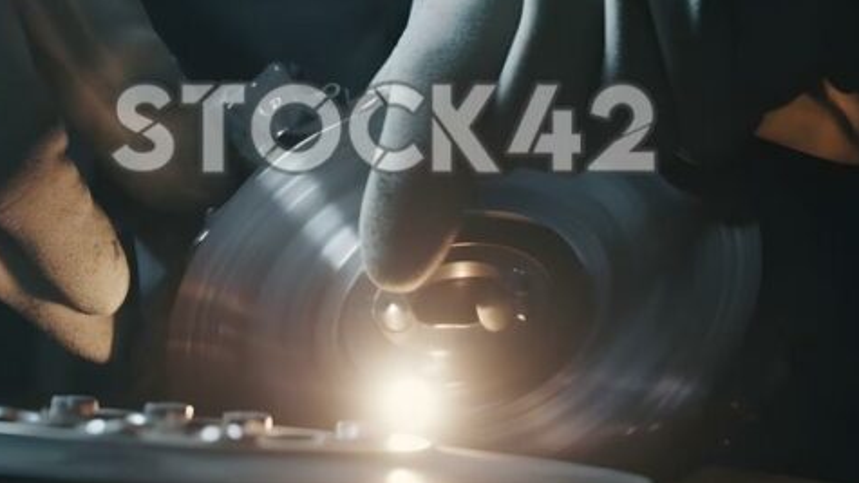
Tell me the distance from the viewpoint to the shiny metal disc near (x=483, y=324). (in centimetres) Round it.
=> 76
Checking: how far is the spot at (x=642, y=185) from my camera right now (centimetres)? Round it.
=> 78
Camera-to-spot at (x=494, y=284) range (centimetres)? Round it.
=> 77
